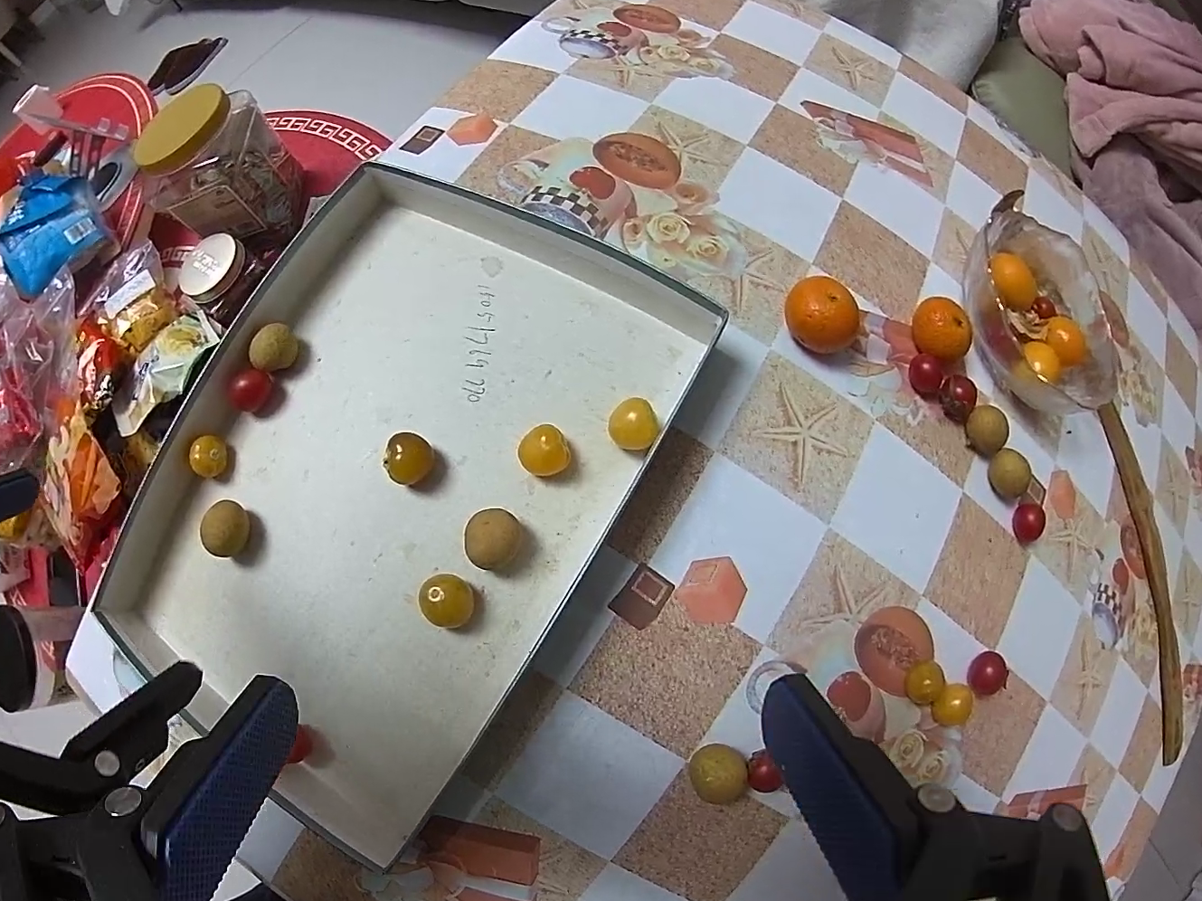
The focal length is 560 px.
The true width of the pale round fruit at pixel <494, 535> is 24mm.
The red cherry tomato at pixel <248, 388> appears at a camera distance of 253mm.
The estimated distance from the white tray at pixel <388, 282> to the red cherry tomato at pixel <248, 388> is 92mm.
